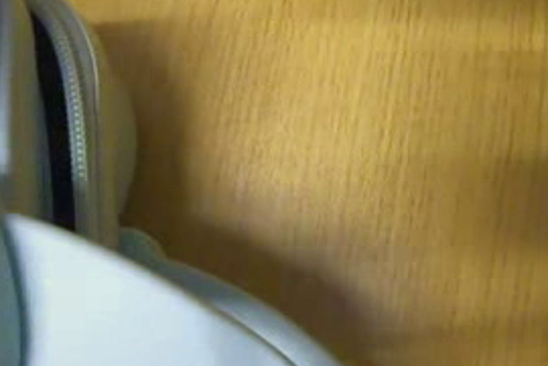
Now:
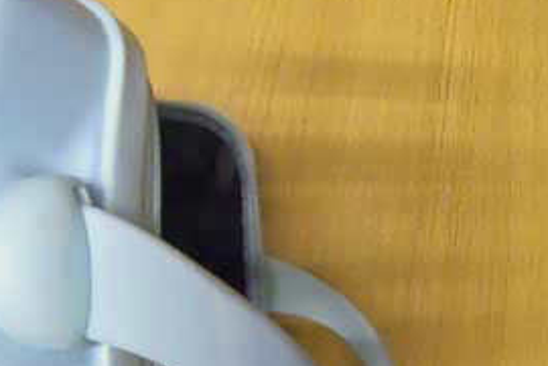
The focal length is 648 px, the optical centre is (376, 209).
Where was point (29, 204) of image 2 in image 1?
moved
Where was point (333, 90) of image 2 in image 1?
out of view
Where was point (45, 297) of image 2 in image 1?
moved
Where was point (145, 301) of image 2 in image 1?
moved
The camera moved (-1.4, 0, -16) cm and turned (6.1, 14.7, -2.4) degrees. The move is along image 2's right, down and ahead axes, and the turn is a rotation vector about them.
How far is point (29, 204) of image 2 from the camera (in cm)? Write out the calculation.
In image 1: it moved, so can't triangulate
Estimated depth ≈ 9.6 cm
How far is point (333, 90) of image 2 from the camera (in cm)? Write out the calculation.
In image 1: out of view, so can't triangulate
Estimated depth ≈ 40.7 cm
